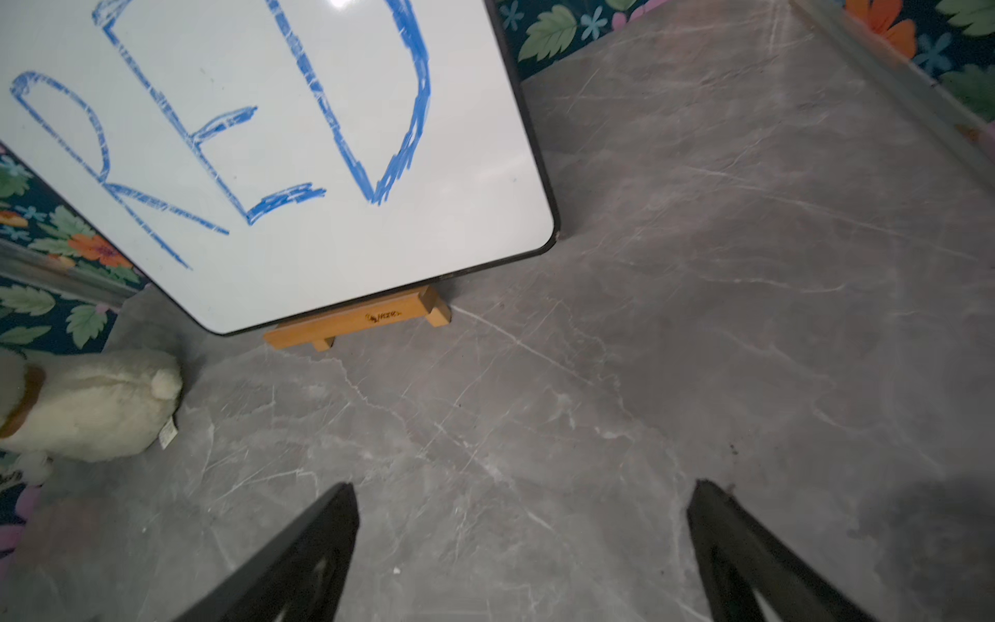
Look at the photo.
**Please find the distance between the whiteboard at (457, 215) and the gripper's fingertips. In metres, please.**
~0.206 metres

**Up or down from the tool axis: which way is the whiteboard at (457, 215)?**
up

